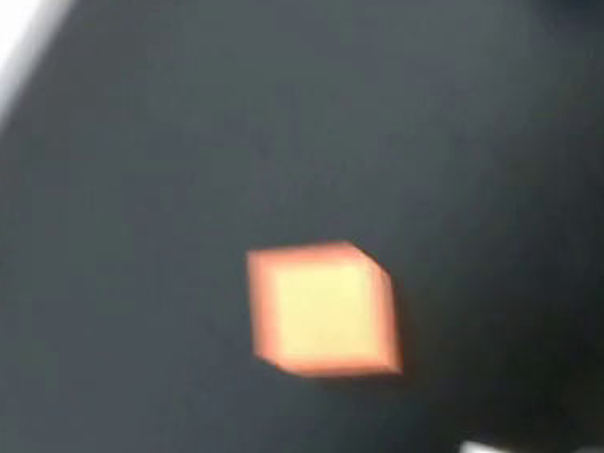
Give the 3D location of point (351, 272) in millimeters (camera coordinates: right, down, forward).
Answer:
(18, 17, 349)

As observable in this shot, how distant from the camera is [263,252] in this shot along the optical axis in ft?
1.307

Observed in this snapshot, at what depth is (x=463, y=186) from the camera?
382 millimetres

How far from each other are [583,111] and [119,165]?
0.634 feet

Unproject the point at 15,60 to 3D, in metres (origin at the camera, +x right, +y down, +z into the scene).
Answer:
(-0.127, -0.073, 0.433)

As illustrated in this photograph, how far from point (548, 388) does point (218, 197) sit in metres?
0.153

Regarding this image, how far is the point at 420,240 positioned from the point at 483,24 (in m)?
0.089

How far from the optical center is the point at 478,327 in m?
0.369

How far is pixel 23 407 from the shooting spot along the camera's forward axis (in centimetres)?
41.4

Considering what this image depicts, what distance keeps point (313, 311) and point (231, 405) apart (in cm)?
6.6

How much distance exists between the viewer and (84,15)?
0.443 meters

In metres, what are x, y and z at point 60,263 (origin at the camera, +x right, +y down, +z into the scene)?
(-0.106, 0.016, 0.423)

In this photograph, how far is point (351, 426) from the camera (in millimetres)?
374

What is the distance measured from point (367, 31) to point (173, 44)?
8.6 cm

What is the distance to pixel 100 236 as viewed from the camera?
42.0cm

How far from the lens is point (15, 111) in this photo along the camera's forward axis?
1.458ft

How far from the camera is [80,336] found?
1.356 feet

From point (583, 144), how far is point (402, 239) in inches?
2.99
